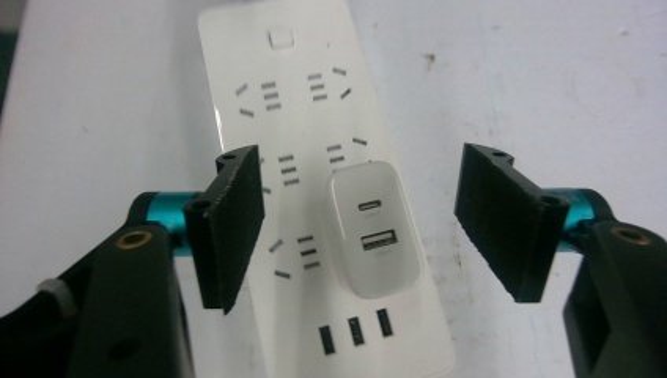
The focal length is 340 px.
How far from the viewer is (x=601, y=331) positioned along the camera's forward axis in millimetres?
62

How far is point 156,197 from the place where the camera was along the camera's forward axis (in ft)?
0.29

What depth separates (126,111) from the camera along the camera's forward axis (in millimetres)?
203

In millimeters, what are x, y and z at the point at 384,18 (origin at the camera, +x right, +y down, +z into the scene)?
(36, -118, 236)

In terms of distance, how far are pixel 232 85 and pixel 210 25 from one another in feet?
0.13

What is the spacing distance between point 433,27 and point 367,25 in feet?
0.15

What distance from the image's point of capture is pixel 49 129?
0.643 ft

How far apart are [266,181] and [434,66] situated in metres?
0.14

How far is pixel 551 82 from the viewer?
0.776 feet

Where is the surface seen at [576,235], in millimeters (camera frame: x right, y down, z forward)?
(56, 11, 78)

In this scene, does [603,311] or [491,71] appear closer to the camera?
[603,311]

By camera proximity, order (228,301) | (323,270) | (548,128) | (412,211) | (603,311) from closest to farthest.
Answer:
(603,311)
(228,301)
(323,270)
(412,211)
(548,128)

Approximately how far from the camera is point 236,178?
0.299ft

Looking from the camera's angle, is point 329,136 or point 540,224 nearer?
point 540,224

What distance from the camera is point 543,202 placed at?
0.07m

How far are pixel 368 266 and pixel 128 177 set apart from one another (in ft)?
0.47

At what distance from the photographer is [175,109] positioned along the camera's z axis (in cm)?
20.6
